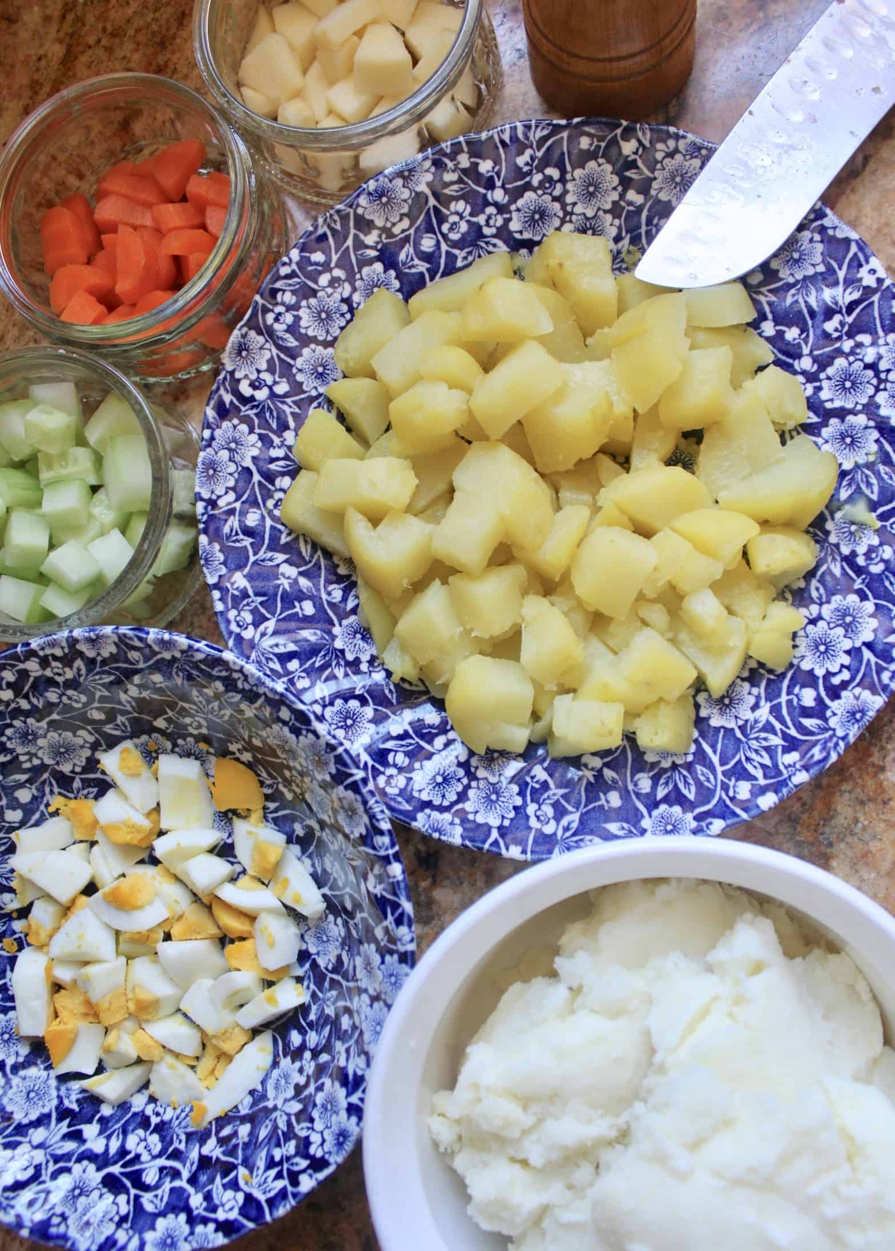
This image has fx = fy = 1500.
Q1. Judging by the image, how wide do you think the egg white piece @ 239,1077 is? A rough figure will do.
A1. Around 1 cm

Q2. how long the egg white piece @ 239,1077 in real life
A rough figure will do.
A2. Around 3 cm

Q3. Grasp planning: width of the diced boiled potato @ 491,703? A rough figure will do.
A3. Around 3 cm

